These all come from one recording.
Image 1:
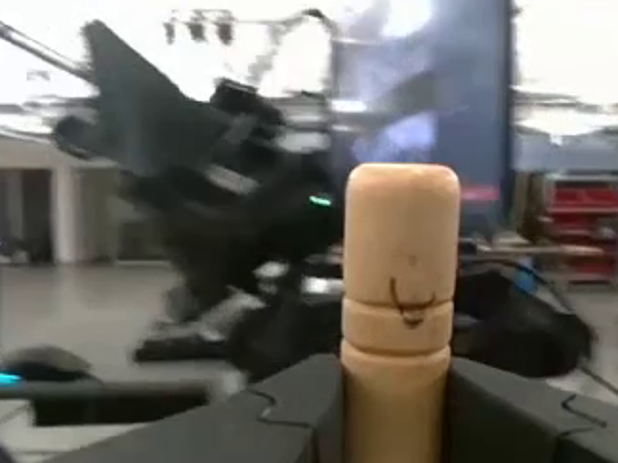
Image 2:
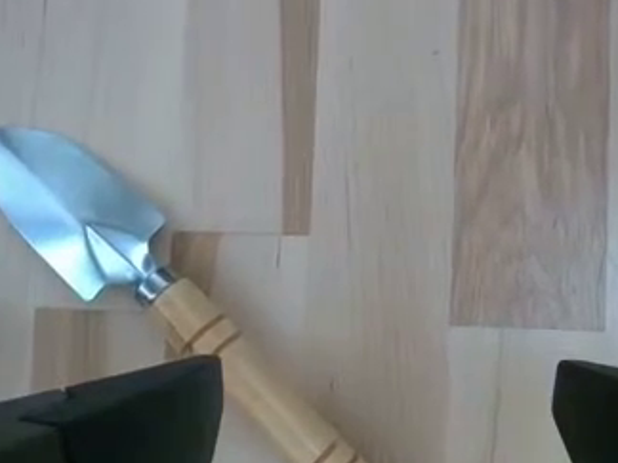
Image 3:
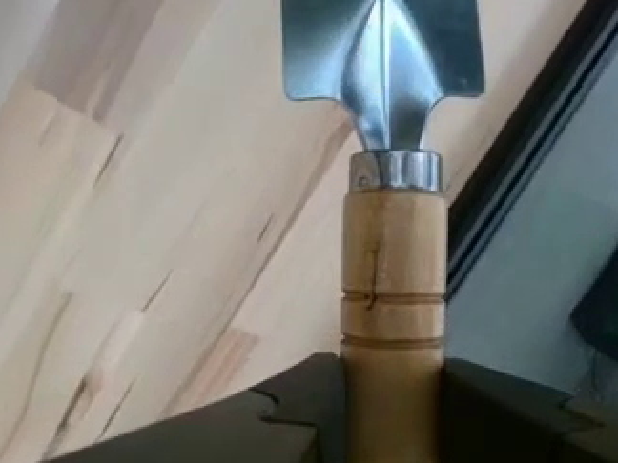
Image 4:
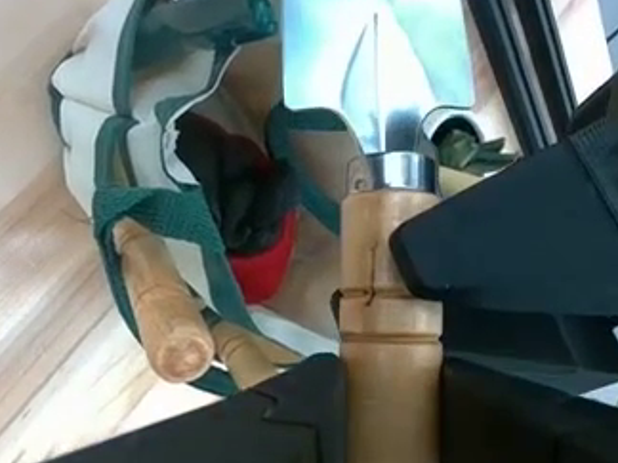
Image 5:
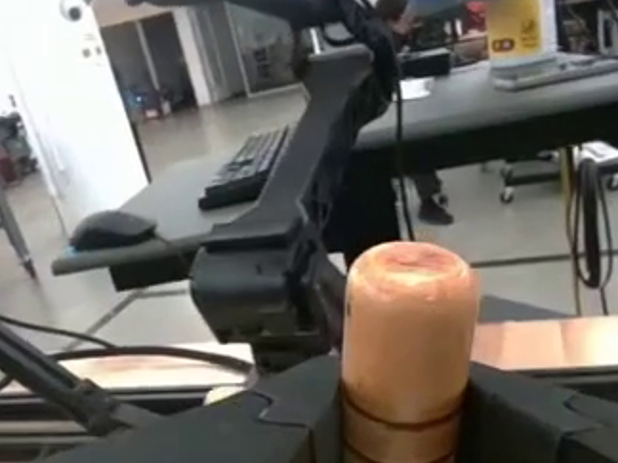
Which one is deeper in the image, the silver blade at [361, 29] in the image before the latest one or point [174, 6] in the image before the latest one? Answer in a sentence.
Between point [174, 6] in the image before the latest one and the silver blade at [361, 29] in the image before the latest one, the more distant from the lens is point [174, 6] in the image before the latest one.

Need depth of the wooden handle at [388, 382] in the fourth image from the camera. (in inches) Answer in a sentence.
The camera's distance to the wooden handle at [388, 382] in the fourth image comes out to 3.6 inches.

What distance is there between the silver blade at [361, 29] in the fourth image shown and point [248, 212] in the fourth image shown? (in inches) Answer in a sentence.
A straight line from the silver blade at [361, 29] in the fourth image shown to point [248, 212] in the fourth image shown would be 5.9 inches long.

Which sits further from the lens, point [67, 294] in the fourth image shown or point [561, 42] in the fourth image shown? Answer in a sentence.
Of point [561, 42] in the fourth image shown and point [67, 294] in the fourth image shown, the one sitting further away is point [561, 42] in the fourth image shown.

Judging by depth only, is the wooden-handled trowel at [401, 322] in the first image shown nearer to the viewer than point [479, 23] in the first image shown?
yes

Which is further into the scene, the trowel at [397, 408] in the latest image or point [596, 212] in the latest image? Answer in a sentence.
As for the trowel at [397, 408] in the latest image and point [596, 212] in the latest image, the farther away is point [596, 212] in the latest image.

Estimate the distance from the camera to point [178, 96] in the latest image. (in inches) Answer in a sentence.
From where the picture was taken, point [178, 96] in the latest image is about 206.4 inches away.

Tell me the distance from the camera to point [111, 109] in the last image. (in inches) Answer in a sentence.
From where the picture was taken, point [111, 109] in the last image is about 164.9 inches away.

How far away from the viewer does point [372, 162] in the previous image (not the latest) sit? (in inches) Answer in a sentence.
Along the camera's viewing axis, point [372, 162] in the previous image (not the latest) is 3.9 inches out.

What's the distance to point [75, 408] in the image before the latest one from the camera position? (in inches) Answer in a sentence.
The camera sees point [75, 408] in the image before the latest one at a depth of 13.1 inches.

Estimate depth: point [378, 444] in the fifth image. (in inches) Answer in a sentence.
The distance between the lens and point [378, 444] in the fifth image is 3.3 inches.

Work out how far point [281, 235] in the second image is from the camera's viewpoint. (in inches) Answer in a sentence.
Relative to the camera, point [281, 235] in the second image sits at a depth of 7.7 inches.

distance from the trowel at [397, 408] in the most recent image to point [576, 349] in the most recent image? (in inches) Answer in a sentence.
Measured in 3D, the distance from the trowel at [397, 408] in the most recent image to point [576, 349] in the most recent image is 17.3 inches.

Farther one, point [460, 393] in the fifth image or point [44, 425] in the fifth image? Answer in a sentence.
When point [460, 393] in the fifth image and point [44, 425] in the fifth image are compared by camera distance, the farther is point [44, 425] in the fifth image.

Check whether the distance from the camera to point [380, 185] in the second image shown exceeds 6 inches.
yes

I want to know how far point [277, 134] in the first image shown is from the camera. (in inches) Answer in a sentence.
The camera is separated from point [277, 134] in the first image shown by 15.3 inches.

